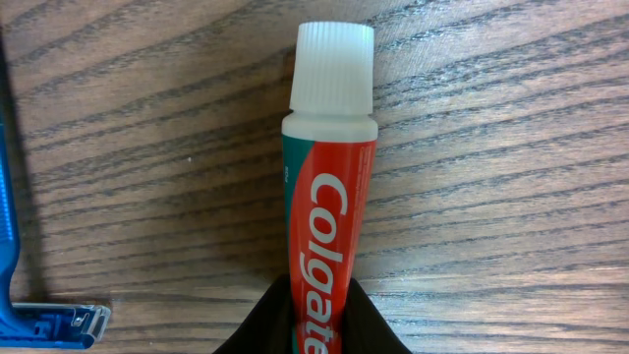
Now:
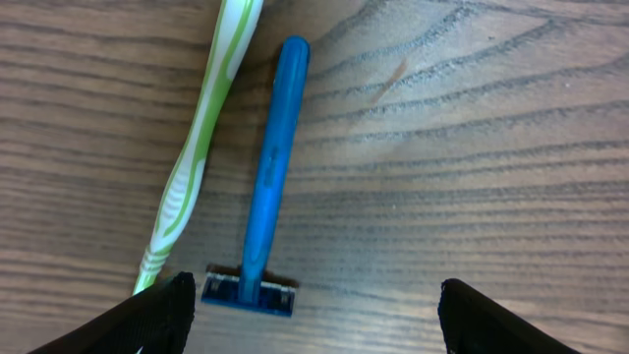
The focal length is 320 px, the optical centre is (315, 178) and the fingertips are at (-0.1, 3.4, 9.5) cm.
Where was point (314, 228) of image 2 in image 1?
[94, 213]
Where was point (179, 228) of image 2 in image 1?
out of view
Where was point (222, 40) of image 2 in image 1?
out of view
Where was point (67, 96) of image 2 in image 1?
out of view
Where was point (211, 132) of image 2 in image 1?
out of view
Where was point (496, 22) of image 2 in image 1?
out of view
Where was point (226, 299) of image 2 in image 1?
out of view
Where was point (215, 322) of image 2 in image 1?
out of view
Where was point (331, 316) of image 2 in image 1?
[168, 337]
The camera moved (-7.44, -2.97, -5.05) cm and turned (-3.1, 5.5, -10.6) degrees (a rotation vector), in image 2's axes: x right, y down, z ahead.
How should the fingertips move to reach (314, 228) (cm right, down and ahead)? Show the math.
Same point in image 1: (94, 213)
Lens distortion: small
Without the rotation = (94, 213) rotated by (3.1, -5.5, 10.6) degrees = (44, 150)
Parallax in x = 44 - 314 = -270 px
Pixels from centre = 44 - 315 = -271 px
Depth = (focal length × move right - pixels from centre × move ahead) / parallax = (320 × (-7.44) - (-271) × (-5.05)) / (-270) = (-2380.8 - 1368.55) / (-270) = -3749.35 / (-270) = 13.9 cm
Right of the camera = (x - centre x) × depth / focal length = (314 - 315) × 13.9 / 320 = 0.0 cm
Down from the camera = (y - centre y) × depth / focal length = (228 - 178) × 13.9 / 320 = 2.2 cm
Offset = (right, down, depth) - fingertips = (0.0, 2.2, 13.9) - (-0.1, 3.4, 9.5) = (0.1, -1.2, 4.4) cm
Would closing now pinch that exact spot? no
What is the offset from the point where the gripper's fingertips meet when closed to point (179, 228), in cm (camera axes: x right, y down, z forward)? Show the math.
Same point in image 1: out of view, so can't triangulate
Depth ≈ 12.6 cm
Right of the camera = (x - centre x) × depth / focal length = (179 - 315) × 12.6 / 320 = -5.4 cm
Down from the camera = (y - centre y) × depth / focal length = (228 - 178) × 12.6 / 320 = 2.0 cm
Offset = (right, down, depth) - fingertips = (-5.4, 2.0, 12.6) - (-0.1, 3.4, 9.5) = (-5.3, -1.4, 3.1) cm
Would closing now pinch that exact spot? no
